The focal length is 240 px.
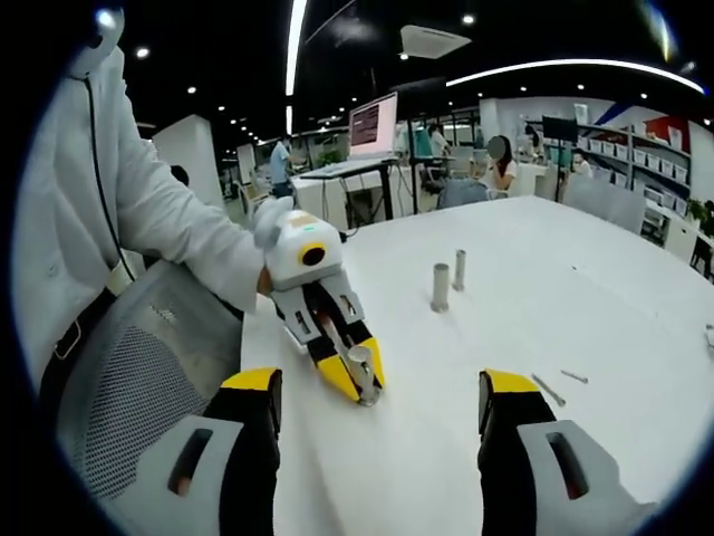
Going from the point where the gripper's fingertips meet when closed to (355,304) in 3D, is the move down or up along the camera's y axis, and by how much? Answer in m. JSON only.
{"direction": "up", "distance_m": 0.027}

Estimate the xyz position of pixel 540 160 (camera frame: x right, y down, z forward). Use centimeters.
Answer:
(306.0, -197.6, 308.9)

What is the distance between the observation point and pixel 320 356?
19.8 centimetres

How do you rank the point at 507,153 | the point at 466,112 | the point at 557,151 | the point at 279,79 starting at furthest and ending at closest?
the point at 466,112 > the point at 279,79 > the point at 557,151 > the point at 507,153

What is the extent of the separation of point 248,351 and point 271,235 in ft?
0.591

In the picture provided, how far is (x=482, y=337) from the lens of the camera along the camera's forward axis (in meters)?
0.255

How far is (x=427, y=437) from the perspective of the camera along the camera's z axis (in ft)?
0.531

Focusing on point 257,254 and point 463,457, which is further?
point 257,254

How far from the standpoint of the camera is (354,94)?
428.5cm

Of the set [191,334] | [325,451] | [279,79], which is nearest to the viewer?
[325,451]

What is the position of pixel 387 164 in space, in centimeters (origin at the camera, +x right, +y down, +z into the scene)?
(5.6, -33.7, 70.4)

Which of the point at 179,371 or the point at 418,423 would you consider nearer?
the point at 418,423

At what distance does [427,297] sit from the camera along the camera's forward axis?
0.344 m

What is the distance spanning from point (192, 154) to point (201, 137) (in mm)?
637

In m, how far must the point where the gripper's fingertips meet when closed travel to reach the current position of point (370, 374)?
0.062

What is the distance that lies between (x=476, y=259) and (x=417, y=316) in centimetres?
20.4

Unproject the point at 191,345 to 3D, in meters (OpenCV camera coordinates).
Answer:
(-0.234, 0.099, 0.232)

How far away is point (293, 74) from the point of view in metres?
2.894

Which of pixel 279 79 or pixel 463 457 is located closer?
pixel 463 457

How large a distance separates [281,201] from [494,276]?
0.348 meters

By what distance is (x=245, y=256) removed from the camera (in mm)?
248

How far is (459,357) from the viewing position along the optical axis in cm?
23.6

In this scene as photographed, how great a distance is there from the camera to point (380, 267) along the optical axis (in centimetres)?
44.3

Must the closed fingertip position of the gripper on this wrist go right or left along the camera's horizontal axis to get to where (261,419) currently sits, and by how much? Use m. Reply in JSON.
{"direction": "left", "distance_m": 0.060}

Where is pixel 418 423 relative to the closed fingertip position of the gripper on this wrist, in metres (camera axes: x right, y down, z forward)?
(0.039, 0.075, 0.050)

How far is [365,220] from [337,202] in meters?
0.638

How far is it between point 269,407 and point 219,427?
3.6 cm
